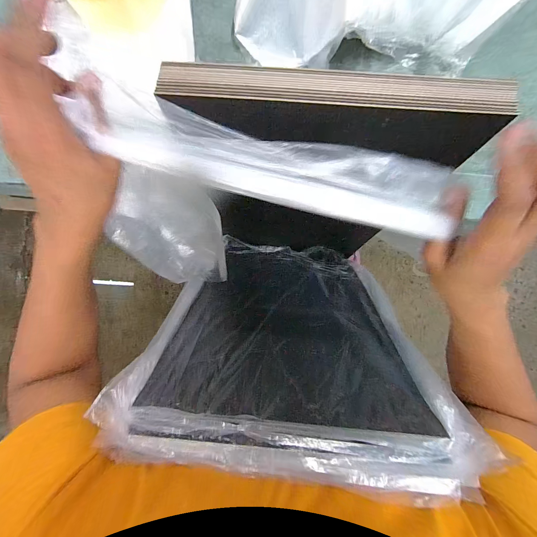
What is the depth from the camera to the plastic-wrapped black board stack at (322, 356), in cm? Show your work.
Edges: (98, 395), (505, 458)
Physical size parallel to the image plane: about 54.8 cm
Size in the image = sqrt((505 - 98)^2 + (458 - 395)^2) = 412 px
Focal length: about 260 px
Depth = focal length * physical size / size in the image = 260 * 54.8 / 412 = 34.6 cm
